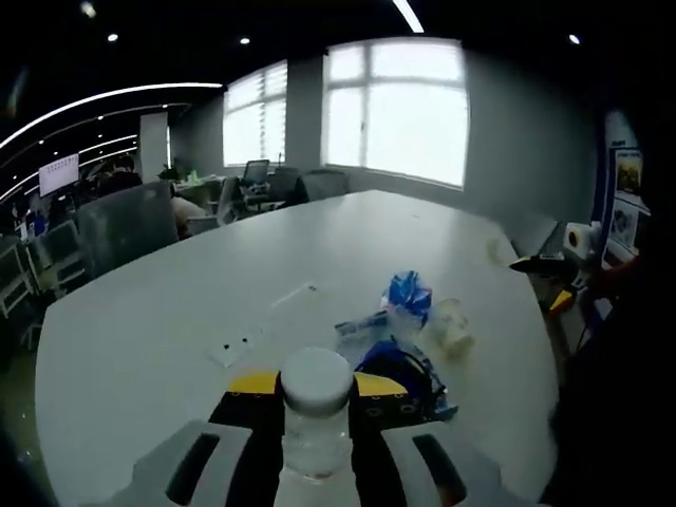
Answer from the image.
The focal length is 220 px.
Measured in 3D, the distance from point 343,203 to point 481,240 is 2 feet.
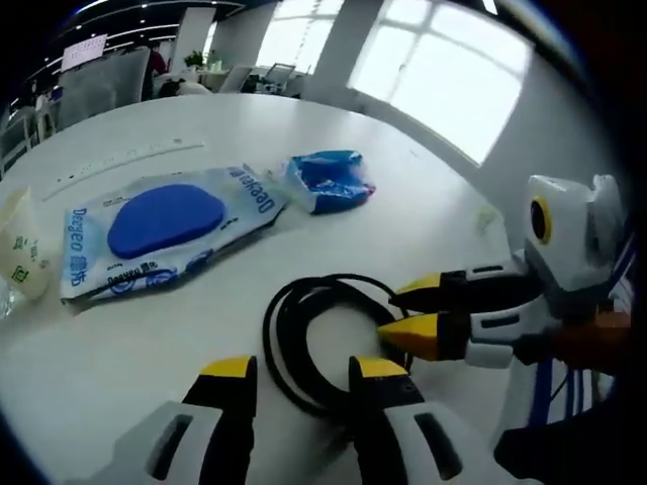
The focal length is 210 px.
Measured in 3D, the distance from point 218,178 to point 388,117 is 8 feet.
